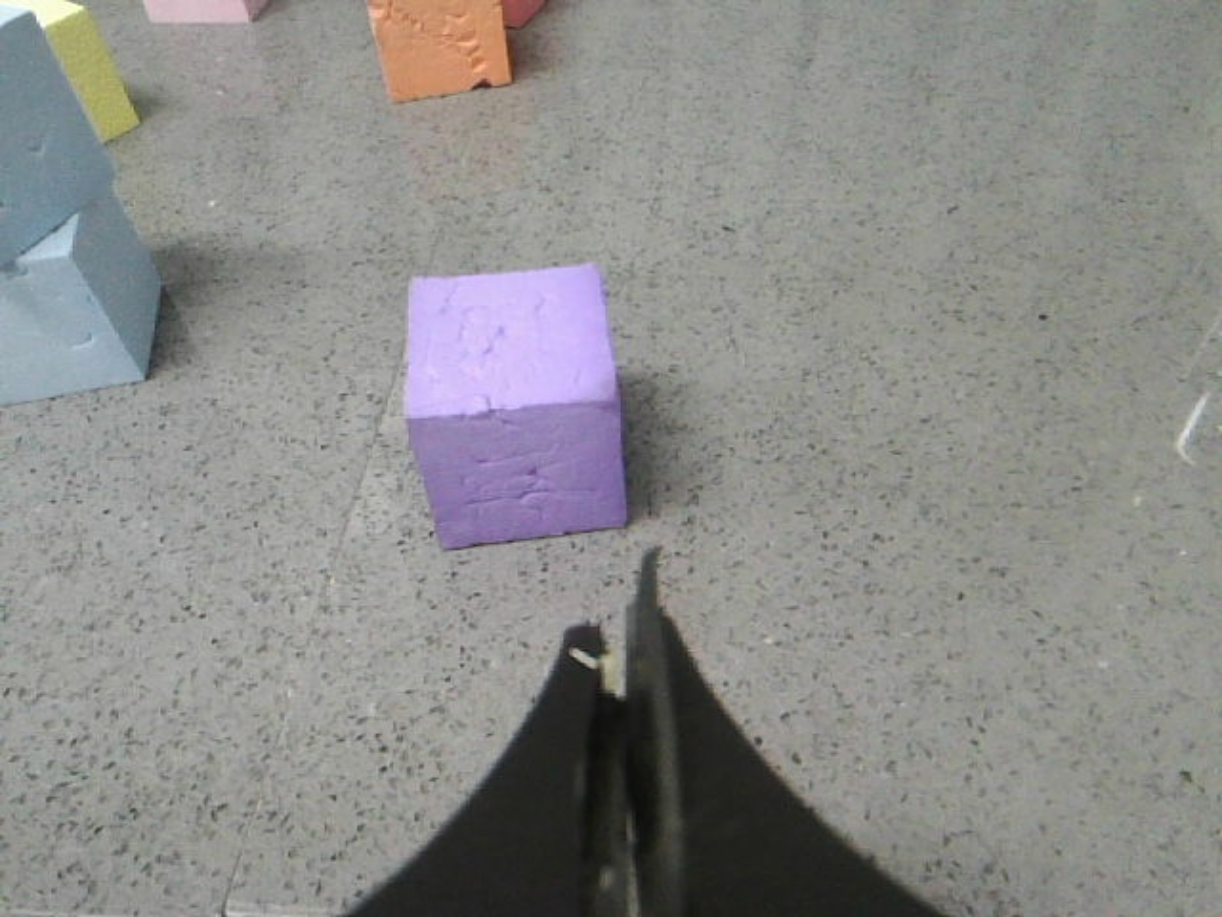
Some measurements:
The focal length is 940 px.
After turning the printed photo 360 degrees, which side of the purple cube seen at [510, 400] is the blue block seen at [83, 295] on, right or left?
Left
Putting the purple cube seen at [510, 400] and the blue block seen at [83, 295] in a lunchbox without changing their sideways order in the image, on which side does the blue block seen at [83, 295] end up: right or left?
Left
